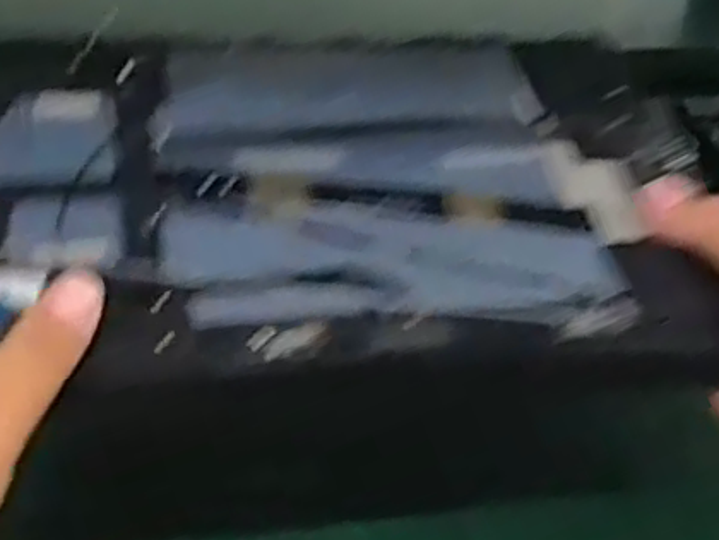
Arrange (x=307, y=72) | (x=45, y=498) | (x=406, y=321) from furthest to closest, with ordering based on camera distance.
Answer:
(x=307, y=72), (x=45, y=498), (x=406, y=321)

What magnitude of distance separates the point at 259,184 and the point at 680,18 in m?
0.841

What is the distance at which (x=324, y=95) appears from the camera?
366mm

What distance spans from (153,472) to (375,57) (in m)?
0.178

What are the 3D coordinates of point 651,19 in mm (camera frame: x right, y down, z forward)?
(304, -261, 1049)

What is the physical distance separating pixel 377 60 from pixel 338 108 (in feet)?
0.098

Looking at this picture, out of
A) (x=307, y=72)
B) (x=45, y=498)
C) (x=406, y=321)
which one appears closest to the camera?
(x=406, y=321)

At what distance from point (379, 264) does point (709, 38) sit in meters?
0.856

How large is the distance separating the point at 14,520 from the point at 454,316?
0.157m

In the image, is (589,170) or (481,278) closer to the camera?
(481,278)

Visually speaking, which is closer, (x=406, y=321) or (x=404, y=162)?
(x=406, y=321)

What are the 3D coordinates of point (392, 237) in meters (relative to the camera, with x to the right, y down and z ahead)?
(0.010, -0.010, 0.302)

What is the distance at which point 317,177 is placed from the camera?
0.324m

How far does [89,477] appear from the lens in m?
0.323

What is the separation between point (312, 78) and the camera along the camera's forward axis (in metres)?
0.365

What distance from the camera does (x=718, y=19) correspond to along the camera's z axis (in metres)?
1.024

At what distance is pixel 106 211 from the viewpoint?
0.956ft

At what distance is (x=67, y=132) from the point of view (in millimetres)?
314

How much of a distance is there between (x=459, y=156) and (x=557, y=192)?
0.035 metres

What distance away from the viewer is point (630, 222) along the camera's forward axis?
0.323 metres

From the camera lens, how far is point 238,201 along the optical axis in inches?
11.99

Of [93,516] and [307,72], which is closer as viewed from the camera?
[93,516]

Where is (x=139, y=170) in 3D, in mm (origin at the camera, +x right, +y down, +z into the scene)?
(-72, -32, 317)
